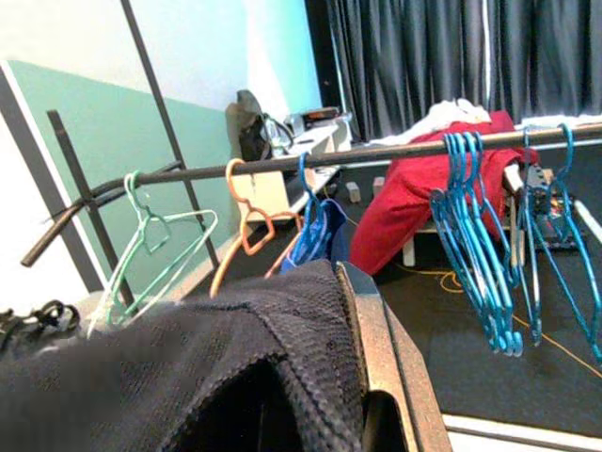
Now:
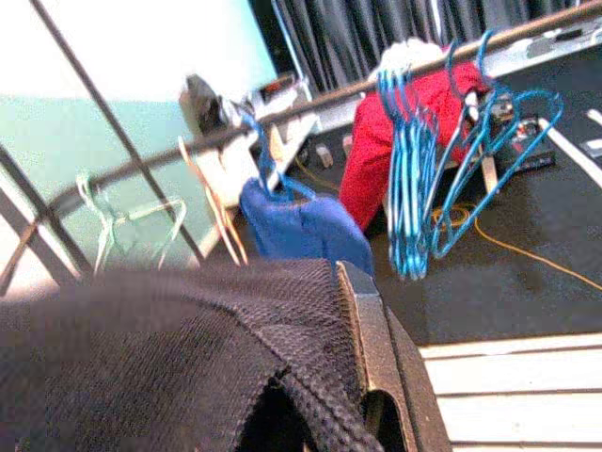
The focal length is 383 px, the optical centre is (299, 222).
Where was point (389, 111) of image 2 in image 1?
[453, 174]
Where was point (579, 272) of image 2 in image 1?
[596, 367]
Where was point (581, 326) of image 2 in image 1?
[593, 428]
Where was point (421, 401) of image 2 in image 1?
on the gripper
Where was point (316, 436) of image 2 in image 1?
on the gripper
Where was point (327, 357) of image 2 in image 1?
on the gripper
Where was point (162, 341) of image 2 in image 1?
on the gripper
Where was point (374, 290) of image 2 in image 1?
on the gripper
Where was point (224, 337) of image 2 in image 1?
on the gripper
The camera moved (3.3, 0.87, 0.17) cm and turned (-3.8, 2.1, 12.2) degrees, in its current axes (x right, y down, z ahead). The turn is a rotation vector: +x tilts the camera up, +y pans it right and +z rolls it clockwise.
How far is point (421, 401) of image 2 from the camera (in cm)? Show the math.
Match in image 1: it moves with the camera, so can't triangulate
Depth ≈ 6.7 cm
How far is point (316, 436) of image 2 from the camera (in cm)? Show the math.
Match in image 1: it moves with the camera, so can't triangulate
Depth ≈ 5.8 cm
